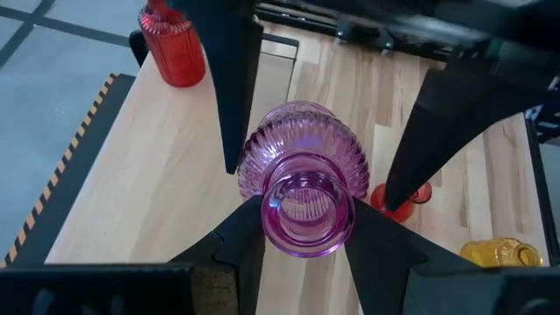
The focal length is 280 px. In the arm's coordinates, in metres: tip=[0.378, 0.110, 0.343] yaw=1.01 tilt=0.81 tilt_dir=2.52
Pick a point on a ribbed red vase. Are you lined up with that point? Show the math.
Ribbed red vase: at (173, 48)
Going straight down, the gripper lands at: (307, 209)
Offset right in the picture ≈ -0.124 m
Offset up in the picture ≈ 0.221 m
Picture right, in the arm's axes = (cos(yaw), sin(yaw)) = (cos(1.01), sin(1.01)) = (0.532, 0.847)
Picture up, in the arm's axes = (-sin(yaw), cos(yaw)) = (-0.847, 0.532)
Move = offset right × picture right + offset up × picture up = -0.124 × (0.532, 0.847) + 0.221 × (-0.847, 0.532) = (-0.253, 0.013) m
New position = tip + move = (0.378, 0.110) + (-0.253, 0.013) = (0.125, 0.123) m
Length of the move = √((-0.253)² + 0.013²) = 0.253 m
Lined up (within 0.02 m)? 0.253 ≥ 0.02, so no
